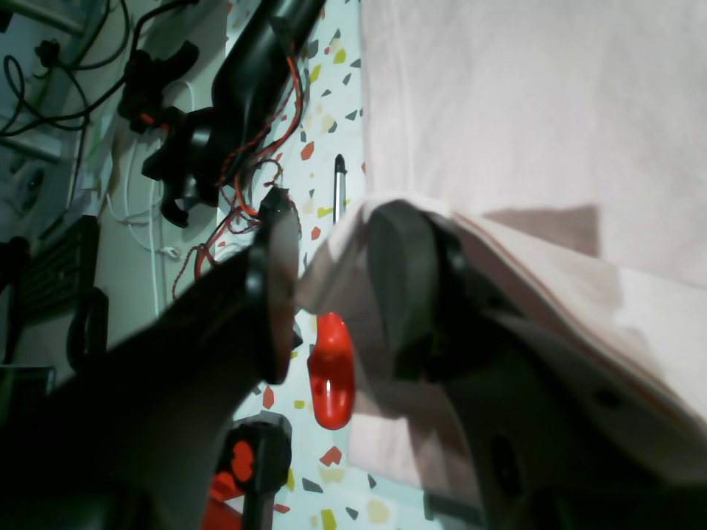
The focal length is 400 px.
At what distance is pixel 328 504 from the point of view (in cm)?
21.3

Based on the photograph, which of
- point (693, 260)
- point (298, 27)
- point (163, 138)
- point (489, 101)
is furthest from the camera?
point (163, 138)

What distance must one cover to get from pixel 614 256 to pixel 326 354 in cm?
12.9

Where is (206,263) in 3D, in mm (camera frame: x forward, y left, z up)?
(341, 125, 2)

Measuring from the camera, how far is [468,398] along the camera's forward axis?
0.085 metres

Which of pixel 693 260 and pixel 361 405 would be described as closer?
pixel 693 260

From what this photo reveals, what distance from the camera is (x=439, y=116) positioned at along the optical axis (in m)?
0.210

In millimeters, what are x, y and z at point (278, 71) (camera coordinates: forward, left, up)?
(316, 60, 153)

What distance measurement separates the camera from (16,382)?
0.736 metres

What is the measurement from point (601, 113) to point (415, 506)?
0.597 feet

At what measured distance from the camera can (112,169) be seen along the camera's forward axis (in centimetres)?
60.0

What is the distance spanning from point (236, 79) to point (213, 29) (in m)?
0.201

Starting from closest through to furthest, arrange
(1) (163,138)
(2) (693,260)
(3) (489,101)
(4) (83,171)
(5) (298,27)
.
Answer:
1. (2) (693,260)
2. (3) (489,101)
3. (5) (298,27)
4. (1) (163,138)
5. (4) (83,171)

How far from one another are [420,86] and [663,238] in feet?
0.470

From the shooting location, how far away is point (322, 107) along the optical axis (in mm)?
291

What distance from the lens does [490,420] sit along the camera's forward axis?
0.077 m

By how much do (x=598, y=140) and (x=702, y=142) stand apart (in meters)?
0.031

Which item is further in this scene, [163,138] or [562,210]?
[163,138]

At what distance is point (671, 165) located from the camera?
0.443 feet

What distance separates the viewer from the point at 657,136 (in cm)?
13.9

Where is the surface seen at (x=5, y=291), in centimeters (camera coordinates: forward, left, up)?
(92.9, 82.0, -6.2)

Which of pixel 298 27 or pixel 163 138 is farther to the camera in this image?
pixel 163 138

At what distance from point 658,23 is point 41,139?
1074mm
